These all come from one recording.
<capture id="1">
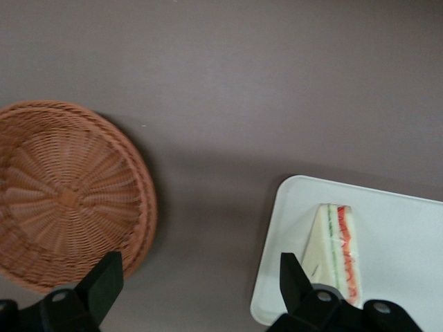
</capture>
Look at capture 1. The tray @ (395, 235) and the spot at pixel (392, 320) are 16 inches apart.
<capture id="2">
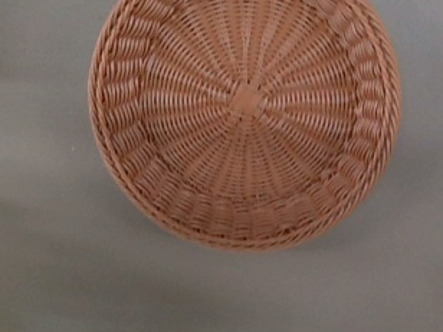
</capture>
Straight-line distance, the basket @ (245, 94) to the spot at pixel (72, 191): 9 inches.
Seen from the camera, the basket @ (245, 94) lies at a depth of 22 inches.
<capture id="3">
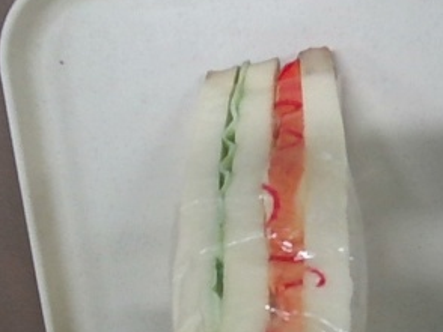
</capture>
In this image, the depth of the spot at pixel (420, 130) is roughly 8 inches.
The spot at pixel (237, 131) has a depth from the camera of 7 inches.
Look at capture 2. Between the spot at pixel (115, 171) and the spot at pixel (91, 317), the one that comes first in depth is the spot at pixel (115, 171).
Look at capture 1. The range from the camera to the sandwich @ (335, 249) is 15 inches.
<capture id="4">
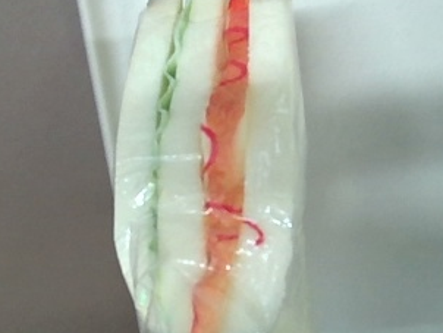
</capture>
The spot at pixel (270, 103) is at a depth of 6 inches.
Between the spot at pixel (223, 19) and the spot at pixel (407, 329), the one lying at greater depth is the spot at pixel (407, 329).
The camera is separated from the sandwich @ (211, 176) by 6 inches.
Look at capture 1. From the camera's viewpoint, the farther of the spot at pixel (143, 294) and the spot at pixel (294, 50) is the spot at pixel (143, 294).
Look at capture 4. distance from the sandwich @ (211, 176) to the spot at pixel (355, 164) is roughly 5 inches
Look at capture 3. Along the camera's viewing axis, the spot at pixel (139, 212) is 9 inches out.
